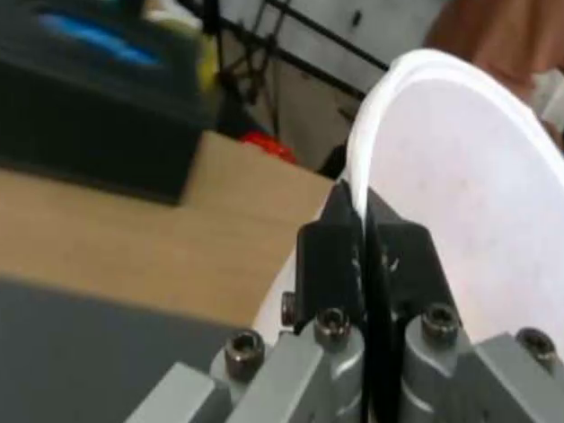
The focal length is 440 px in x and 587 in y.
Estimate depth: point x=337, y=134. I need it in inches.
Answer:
110.3 in
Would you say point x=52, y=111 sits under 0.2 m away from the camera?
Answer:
No
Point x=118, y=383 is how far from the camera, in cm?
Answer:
33.9 cm
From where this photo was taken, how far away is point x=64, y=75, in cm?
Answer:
36.8 cm
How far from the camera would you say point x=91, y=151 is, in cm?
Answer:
40.9 cm
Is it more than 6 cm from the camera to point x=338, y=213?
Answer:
Yes
